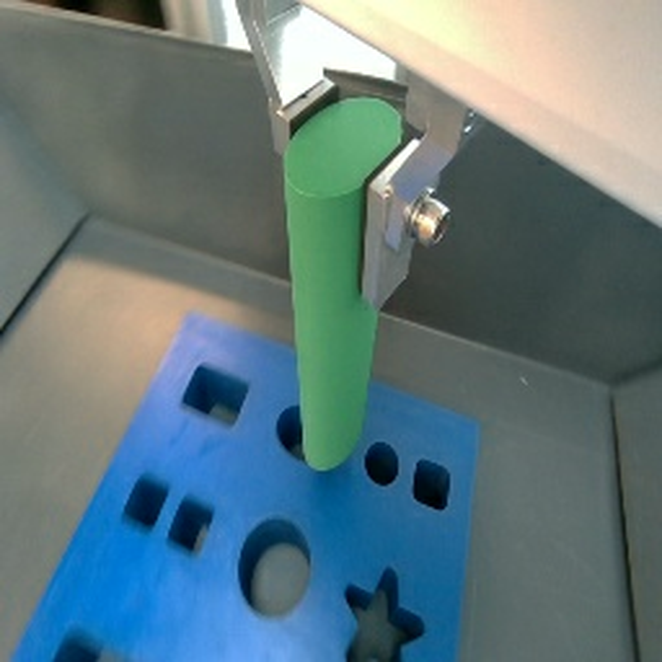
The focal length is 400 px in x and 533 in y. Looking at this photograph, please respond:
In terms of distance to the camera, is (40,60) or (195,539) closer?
(195,539)

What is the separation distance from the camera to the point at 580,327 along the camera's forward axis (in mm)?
336

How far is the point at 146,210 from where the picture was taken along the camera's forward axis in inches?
16.35

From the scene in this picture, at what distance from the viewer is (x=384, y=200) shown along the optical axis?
10.8cm

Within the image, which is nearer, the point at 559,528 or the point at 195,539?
the point at 195,539

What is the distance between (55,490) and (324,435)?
0.24 m

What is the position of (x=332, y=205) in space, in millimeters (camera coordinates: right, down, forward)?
(2, -26, 110)

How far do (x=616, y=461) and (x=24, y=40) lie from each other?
0.57m

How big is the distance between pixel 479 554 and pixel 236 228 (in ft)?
0.98

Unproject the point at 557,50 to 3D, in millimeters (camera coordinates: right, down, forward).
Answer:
(38, -34, 64)

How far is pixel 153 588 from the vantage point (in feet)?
0.77

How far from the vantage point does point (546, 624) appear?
0.27 metres

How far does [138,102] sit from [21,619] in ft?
1.03

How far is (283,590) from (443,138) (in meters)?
0.25

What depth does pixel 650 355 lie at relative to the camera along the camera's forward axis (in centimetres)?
32.6

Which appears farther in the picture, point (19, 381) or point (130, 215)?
point (130, 215)

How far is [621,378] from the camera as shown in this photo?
345 millimetres

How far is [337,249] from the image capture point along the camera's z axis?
12.1 centimetres

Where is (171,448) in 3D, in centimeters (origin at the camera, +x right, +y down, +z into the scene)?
(-10.3, 6.0, 27.3)

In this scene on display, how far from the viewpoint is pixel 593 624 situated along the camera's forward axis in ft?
0.89

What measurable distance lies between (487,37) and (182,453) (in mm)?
257

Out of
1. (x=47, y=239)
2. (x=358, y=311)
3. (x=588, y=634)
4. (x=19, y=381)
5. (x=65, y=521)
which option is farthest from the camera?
(x=47, y=239)

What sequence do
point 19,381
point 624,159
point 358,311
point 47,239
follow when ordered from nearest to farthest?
point 624,159 → point 358,311 → point 19,381 → point 47,239
